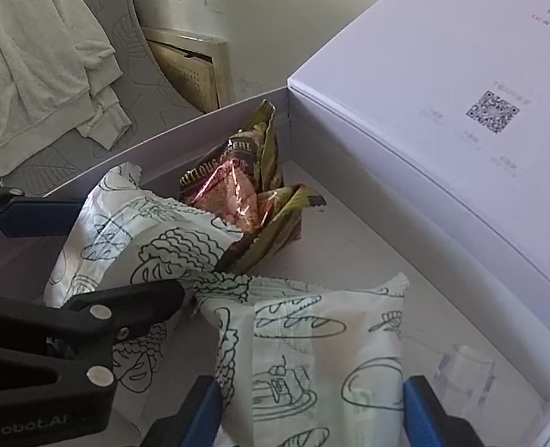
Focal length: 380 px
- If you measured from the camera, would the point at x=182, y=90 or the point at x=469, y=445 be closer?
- The point at x=469, y=445 is closer to the camera.
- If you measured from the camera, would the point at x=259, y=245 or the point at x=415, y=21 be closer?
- The point at x=259, y=245 is closer to the camera.
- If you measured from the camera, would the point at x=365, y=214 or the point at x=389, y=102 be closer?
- The point at x=389, y=102 is closer to the camera.
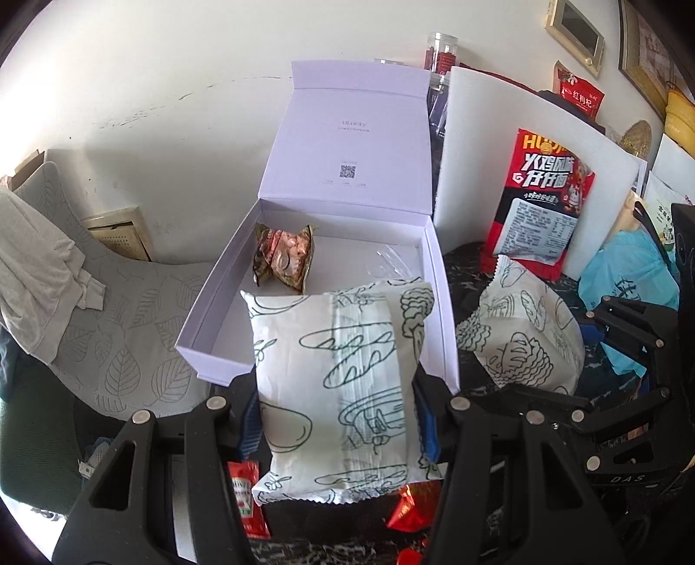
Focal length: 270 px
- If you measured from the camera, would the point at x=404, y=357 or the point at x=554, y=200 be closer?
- The point at x=404, y=357 is closer to the camera.
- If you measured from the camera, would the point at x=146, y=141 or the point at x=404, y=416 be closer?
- The point at x=404, y=416 is closer to the camera.
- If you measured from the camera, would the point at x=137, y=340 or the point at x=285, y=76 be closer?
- The point at x=285, y=76 is closer to the camera.
